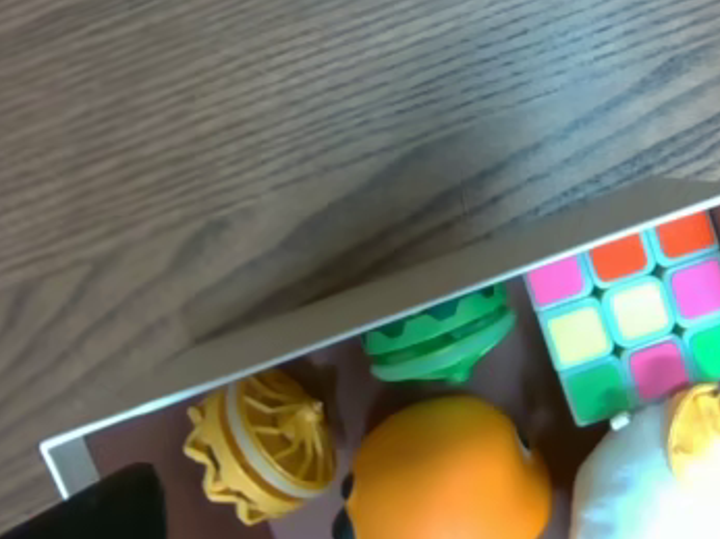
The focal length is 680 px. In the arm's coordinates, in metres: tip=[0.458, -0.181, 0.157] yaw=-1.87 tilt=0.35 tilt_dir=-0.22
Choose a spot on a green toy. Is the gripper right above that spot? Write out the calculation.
Green toy: pixel (430, 347)
Spot straight below the gripper: (469, 330)
Gap right in the picture ~ -0.011 m
Gap up in the picture ~ -0.004 m
Picture right, in the arm's axes = (cos(yaw), sin(yaw)) = (cos(-1.87), sin(-1.87)) = (-0.295, -0.956)
Picture up, in the arm's axes = (-sin(yaw), cos(yaw)) = (0.956, -0.295)
Move = gap right * picture right + gap up * picture up = -0.011 * (-0.295, -0.956) + (-0.004) * (0.956, -0.295) = (-0.001, 0.012) m
Target = tip + move = (0.458, -0.181) + (-0.001, 0.012) = (0.457, -0.169) m
Distance to move = sqrt((-0.001)**2 + 0.012**2) = 0.012 m
Lined up (within 0.02 m)? 0.012 < 0.02, so yes
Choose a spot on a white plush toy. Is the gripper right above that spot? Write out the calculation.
White plush toy: pixel (671, 475)
Spot straight below the gripper: (469, 330)
Gap right in the picture ~ 0.056 m
Gap up in the picture ~ -0.034 m
Picture right, in the arm's axes = (cos(yaw), sin(yaw)) = (cos(-1.87), sin(-1.87)) = (-0.295, -0.956)
Picture up, in the arm's axes = (-sin(yaw), cos(yaw)) = (0.956, -0.295)
Move = gap right * picture right + gap up * picture up = 0.056 * (-0.295, -0.956) + (-0.034) * (0.956, -0.295) = (-0.049, -0.044) m
Target = tip + move = (0.458, -0.181) + (-0.049, -0.044) = (0.409, -0.225) m
Distance to move = sqrt((-0.049)**2 + (-0.044)**2) = 0.066 m
Lined up (within 0.02 m)? 0.066 >= 0.02, so no
